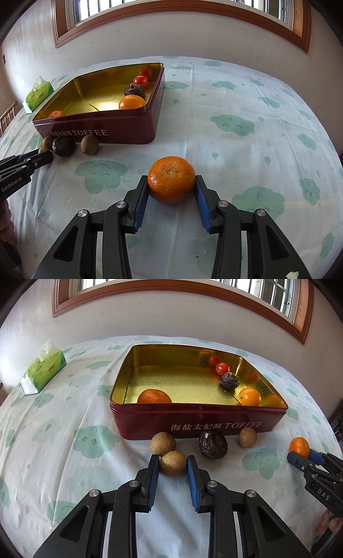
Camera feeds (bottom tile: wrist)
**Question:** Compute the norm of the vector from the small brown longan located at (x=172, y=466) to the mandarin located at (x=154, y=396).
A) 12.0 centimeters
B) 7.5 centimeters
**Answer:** B) 7.5 centimeters

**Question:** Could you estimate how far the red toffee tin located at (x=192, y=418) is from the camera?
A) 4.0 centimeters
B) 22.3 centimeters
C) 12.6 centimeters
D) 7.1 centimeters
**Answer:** C) 12.6 centimeters

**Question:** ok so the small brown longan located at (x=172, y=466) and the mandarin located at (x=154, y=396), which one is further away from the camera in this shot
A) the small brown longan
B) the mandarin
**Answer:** B) the mandarin

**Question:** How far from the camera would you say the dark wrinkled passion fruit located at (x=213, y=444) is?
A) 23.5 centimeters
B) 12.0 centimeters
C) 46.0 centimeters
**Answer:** B) 12.0 centimeters

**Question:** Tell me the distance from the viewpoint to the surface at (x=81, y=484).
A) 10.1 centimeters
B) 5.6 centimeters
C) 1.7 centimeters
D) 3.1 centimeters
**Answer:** A) 10.1 centimeters

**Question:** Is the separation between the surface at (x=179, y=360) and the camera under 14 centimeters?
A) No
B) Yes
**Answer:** A) No

